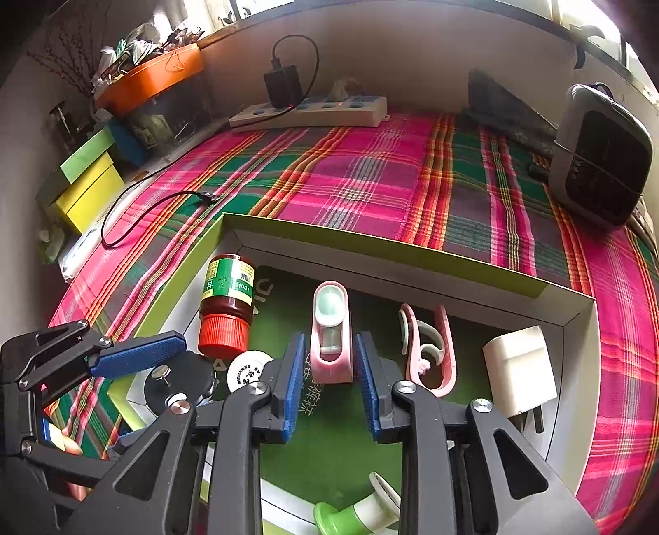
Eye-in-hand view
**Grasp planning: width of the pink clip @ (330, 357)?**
1.8 cm

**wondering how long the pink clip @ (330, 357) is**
5.0 cm

